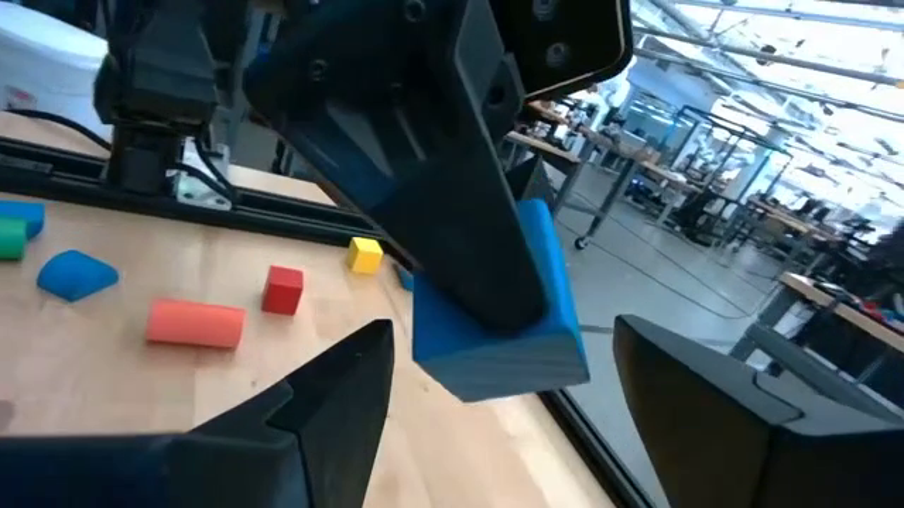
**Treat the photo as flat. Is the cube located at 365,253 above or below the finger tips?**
above

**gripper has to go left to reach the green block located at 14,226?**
yes

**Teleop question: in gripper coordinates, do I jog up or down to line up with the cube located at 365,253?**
down

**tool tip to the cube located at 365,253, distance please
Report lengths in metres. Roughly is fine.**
0.41 m

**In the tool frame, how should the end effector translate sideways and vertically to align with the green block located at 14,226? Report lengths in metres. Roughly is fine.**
left: 0.33 m / down: 0.04 m

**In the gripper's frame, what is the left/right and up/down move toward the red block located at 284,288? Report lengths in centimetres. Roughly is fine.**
left: 16 cm / down: 11 cm

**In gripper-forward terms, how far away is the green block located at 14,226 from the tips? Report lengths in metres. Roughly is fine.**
0.21 m

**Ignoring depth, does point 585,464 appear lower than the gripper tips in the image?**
yes

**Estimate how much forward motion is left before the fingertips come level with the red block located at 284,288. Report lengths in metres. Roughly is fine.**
0.26 m

